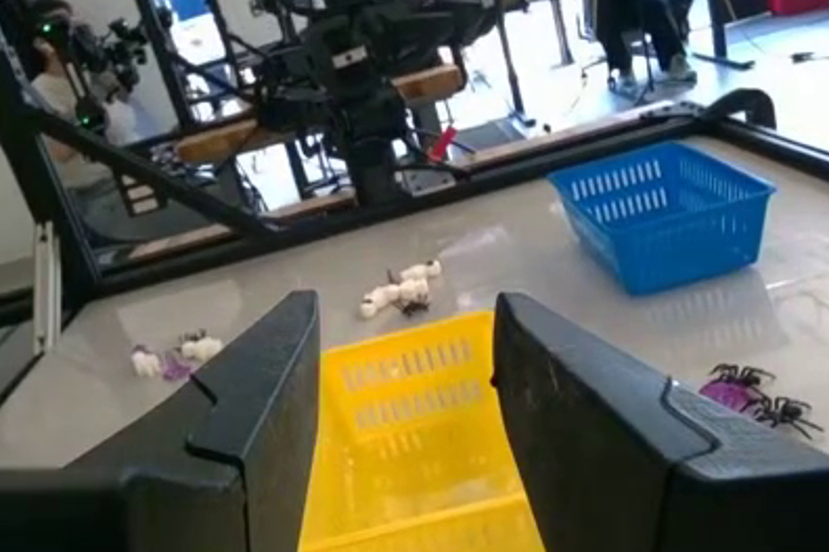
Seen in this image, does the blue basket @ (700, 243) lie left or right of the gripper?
Right.
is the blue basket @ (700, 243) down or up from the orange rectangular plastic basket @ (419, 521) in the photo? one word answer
Up.
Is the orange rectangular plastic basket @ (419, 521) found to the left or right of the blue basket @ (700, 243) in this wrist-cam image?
Left.
